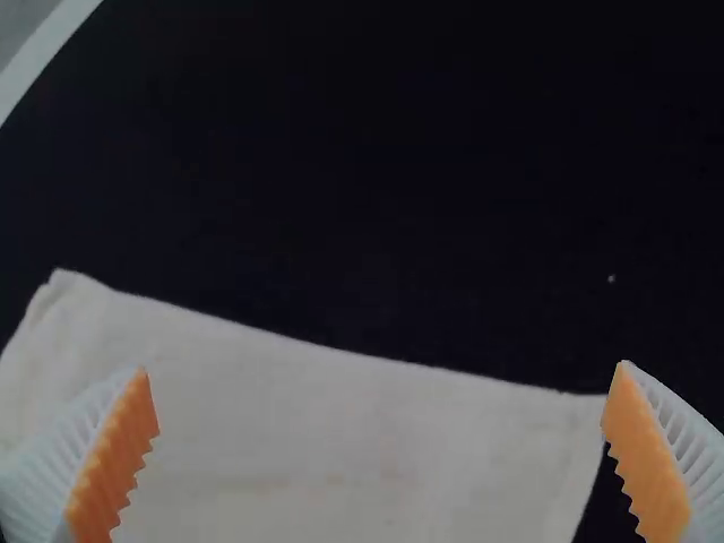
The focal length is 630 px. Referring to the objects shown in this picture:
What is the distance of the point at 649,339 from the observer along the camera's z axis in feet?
0.981

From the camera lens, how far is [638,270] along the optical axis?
12.61 inches

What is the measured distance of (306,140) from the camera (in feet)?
1.462

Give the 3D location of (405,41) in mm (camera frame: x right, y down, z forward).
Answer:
(28, -197, 475)

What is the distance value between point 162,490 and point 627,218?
0.318 m

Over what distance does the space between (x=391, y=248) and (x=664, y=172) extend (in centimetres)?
18.0

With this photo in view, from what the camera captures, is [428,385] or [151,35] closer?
[428,385]

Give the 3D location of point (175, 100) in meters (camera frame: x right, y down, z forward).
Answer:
(-0.180, -0.169, 0.531)

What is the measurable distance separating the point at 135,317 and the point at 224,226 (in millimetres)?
90

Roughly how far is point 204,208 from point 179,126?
114 millimetres

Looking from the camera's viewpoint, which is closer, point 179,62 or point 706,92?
point 706,92

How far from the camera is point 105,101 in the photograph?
0.579 metres

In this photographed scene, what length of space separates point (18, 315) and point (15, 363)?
0.162ft

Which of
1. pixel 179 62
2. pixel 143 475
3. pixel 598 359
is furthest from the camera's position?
pixel 179 62

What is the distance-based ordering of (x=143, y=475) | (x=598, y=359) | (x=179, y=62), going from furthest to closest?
(x=179, y=62)
(x=143, y=475)
(x=598, y=359)

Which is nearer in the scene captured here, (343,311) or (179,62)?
(343,311)

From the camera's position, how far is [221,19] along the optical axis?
0.587m

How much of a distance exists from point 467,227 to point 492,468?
14.6 centimetres

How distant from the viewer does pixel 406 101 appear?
0.437 meters

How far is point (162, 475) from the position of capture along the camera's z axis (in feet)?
1.114

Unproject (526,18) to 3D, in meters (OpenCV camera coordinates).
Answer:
(0.126, -0.214, 0.450)

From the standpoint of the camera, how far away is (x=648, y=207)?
0.337m

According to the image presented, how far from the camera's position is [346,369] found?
1.123 feet
